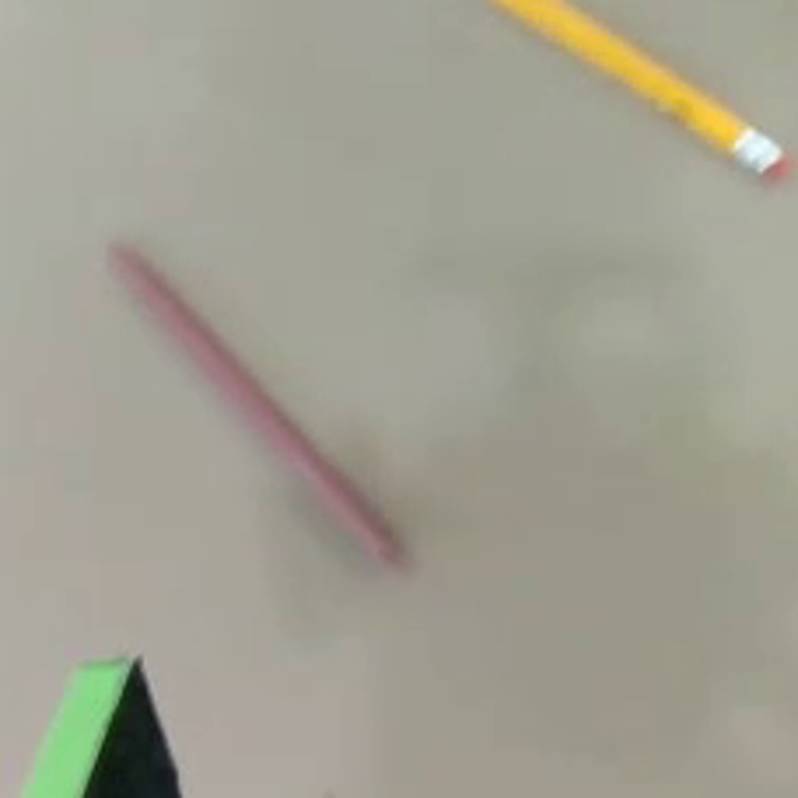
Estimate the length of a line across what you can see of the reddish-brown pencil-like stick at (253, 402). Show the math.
Actual span ≈ 14.6 cm
Edge pixels: (113, 247), (401, 566)
Span in the image = √((401 − 113)² + (566 − 247)²) = 430 px
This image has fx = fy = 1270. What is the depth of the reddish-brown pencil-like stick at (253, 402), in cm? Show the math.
Depth = focal length × actual span ÷ span in the image = 1270 × 14.6 ÷ 430 = 43.1 cm
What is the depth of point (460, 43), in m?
0.418
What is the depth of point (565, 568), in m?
0.405
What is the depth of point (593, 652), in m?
0.403
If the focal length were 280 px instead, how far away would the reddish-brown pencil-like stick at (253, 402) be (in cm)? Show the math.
Depth = focal length × actual span ÷ span in the image = 280 × 14.6 ÷ 430 = 9.5 cm
